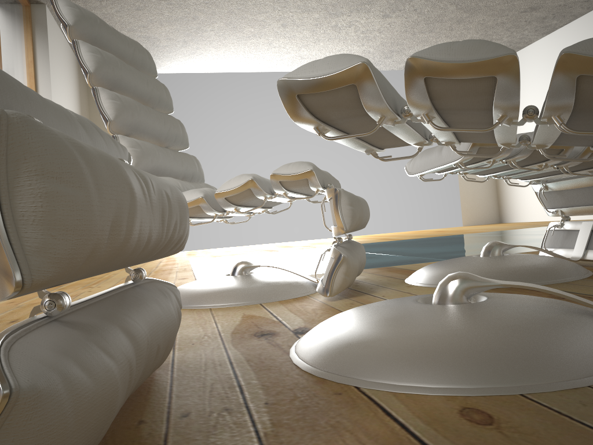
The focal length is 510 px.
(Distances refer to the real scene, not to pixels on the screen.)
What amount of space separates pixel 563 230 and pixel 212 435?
1.64 metres

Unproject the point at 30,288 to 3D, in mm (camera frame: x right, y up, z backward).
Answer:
(-172, -53, -332)

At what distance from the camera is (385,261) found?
252 centimetres

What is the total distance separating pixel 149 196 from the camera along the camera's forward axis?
55cm

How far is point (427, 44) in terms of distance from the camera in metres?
6.76

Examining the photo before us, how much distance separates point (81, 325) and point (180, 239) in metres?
0.27

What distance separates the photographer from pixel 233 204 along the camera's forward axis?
148cm

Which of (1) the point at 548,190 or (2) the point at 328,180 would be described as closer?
(2) the point at 328,180

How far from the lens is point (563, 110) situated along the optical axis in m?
0.60

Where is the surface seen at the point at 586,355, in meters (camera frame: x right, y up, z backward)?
(0.35, -0.18, -0.62)

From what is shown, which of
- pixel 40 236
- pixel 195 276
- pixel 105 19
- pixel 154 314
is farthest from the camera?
pixel 105 19

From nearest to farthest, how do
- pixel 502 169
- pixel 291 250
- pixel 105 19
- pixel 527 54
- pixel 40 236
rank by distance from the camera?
pixel 40 236
pixel 502 169
pixel 291 250
pixel 105 19
pixel 527 54

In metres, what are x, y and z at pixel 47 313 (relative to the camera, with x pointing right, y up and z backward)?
(-0.22, -0.09, -0.44)

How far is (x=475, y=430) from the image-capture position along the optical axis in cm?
49

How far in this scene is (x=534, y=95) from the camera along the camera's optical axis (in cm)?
710

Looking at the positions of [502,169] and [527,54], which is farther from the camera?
[527,54]

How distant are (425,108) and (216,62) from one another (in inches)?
254

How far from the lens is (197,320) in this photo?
48.8 inches

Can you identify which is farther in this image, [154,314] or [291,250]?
[291,250]

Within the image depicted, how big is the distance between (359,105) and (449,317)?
327mm

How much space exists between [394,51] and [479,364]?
681 cm

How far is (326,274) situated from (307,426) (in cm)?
86

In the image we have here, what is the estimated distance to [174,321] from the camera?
0.73m
